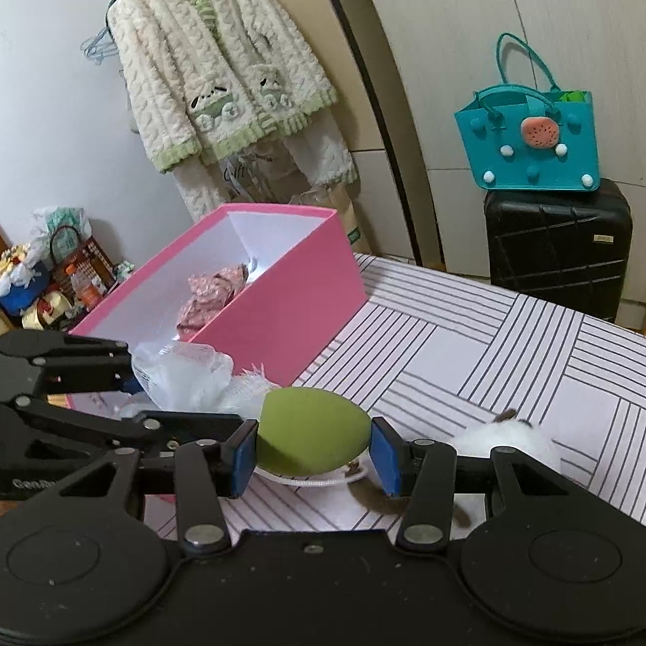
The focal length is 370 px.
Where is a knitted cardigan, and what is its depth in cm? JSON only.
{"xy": [218, 75], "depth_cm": 72.4}
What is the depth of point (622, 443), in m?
0.185
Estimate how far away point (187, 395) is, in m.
0.163
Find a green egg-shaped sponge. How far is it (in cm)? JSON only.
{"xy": [312, 431], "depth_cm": 14.1}
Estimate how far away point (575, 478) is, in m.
0.188
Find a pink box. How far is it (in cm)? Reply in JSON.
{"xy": [303, 290], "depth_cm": 31.1}
